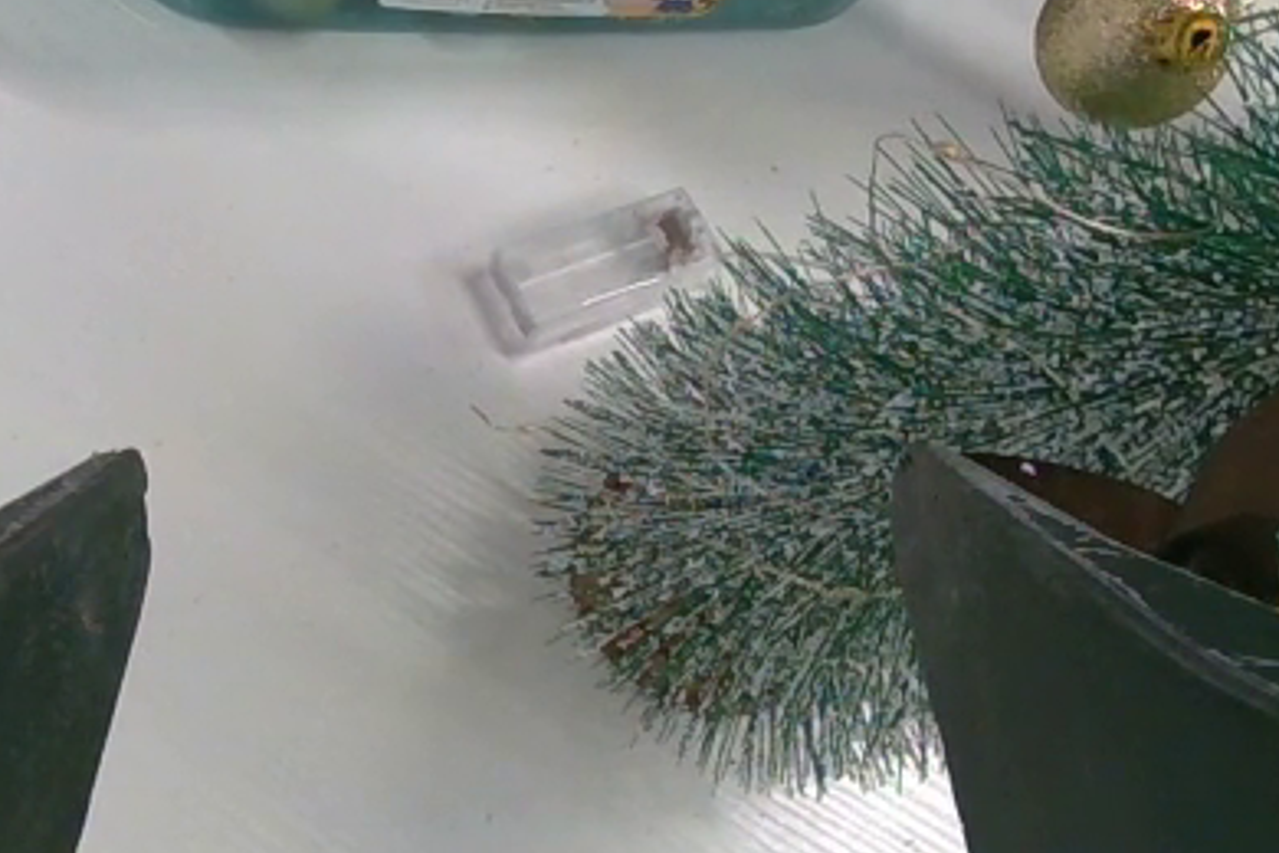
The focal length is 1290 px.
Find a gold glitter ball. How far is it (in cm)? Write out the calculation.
Pixel: (1129, 37)
Opposite edges: (1039, 23), (1224, 45)
Size in the image = √((1224 − 1039)² + (45 − 23)²) = 186 px
Actual size ≈ 3.6 cm
Depth = focal length × actual size ÷ size in the image = 1290 × 3.6 ÷ 186 = 25.0 cm
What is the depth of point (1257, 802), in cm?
7.6
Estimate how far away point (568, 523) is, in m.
0.40
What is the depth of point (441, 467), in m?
0.41
